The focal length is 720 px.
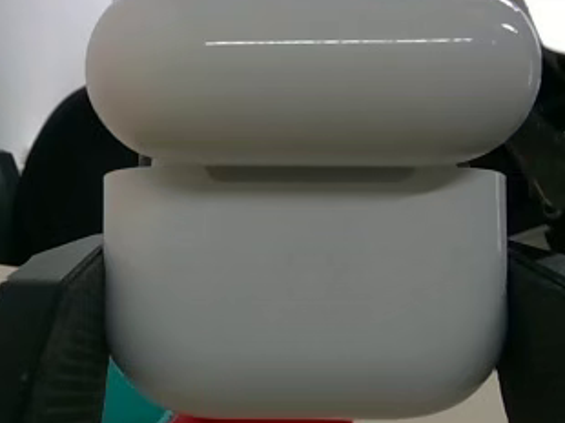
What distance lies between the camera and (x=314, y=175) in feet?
0.289

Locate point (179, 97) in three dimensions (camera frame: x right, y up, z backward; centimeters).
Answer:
(-1.1, 1.3, -7.9)

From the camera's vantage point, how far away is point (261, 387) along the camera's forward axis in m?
0.087

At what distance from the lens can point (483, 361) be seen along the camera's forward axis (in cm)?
8.6

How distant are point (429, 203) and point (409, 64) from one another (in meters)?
0.018

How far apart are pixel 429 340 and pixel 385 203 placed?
0.017 m

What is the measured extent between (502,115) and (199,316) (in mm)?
42

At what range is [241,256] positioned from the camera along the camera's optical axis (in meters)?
0.087

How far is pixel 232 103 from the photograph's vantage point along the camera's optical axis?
0.079 m

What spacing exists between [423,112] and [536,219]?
0.107 meters

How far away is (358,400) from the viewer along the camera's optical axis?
0.287 feet

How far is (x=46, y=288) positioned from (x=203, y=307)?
0.019m

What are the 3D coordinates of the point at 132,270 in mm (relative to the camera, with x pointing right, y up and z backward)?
(-19, -7, -88)

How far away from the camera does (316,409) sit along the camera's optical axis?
88 mm

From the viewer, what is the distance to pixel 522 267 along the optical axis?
0.088m

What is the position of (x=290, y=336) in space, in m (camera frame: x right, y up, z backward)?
(0.001, -0.015, -0.086)

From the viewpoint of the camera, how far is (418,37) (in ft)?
0.255
